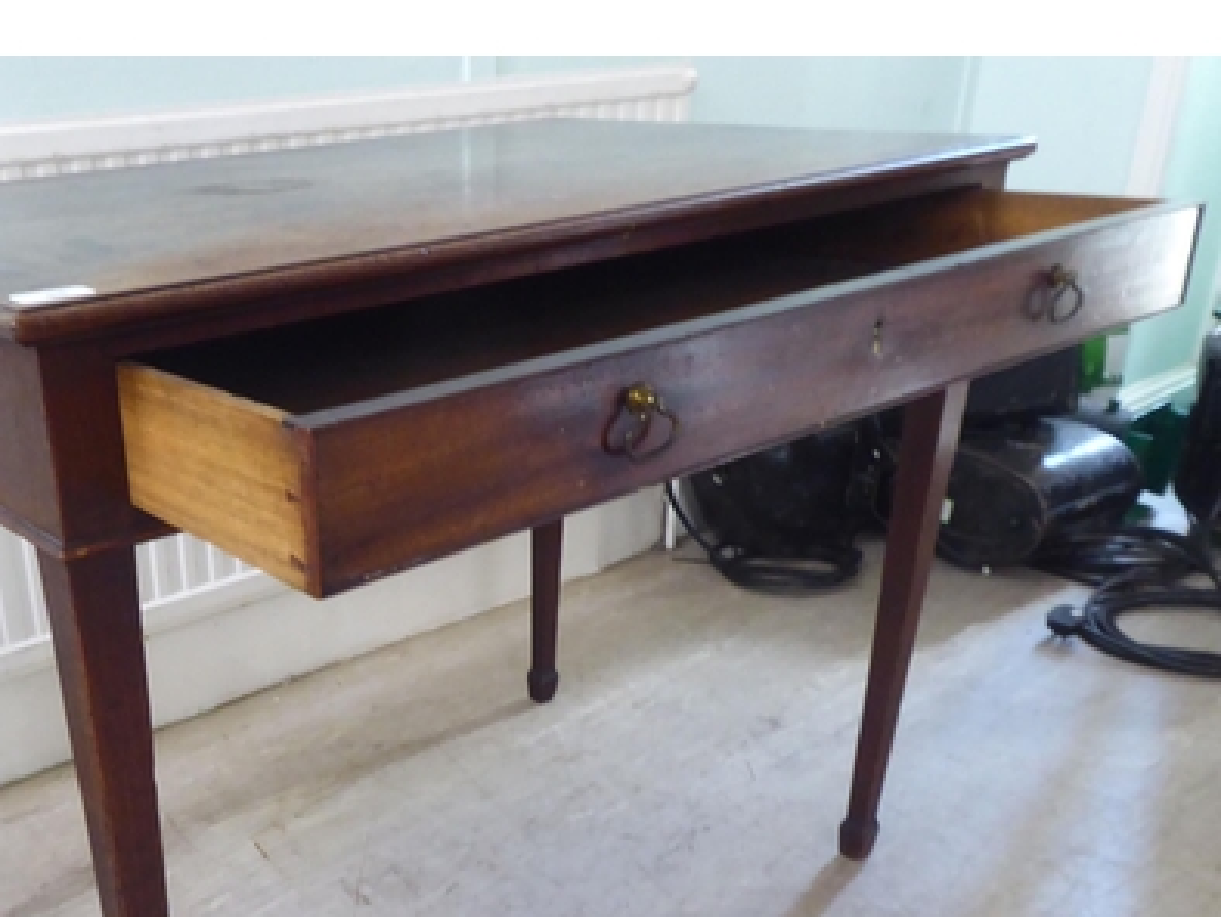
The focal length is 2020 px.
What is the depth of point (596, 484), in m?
1.452
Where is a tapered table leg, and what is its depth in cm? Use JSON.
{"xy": [128, 865], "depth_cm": 151.1}
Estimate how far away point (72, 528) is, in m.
1.391
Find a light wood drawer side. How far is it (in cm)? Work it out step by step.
Pixel: (221, 472)
Edges: (119, 373), (317, 574)
Size in the image = √((317 - 119)² + (574 - 373)²) = 282 px
Real size ≈ 18.5 cm
Distance = focal length × real size / size in the image = 2020 × 18.5 / 282 = 132.5 cm
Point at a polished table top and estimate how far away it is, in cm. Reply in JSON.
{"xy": [333, 215], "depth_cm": 160.2}
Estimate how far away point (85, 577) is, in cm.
140.6
